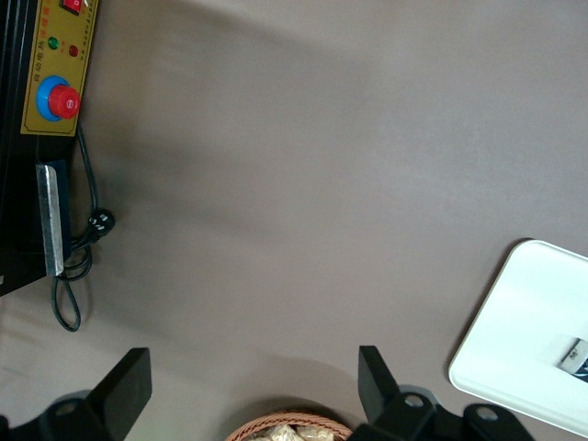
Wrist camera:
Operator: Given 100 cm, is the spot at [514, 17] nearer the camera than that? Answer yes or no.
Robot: yes
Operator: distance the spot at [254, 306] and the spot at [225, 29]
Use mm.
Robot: about 398 mm
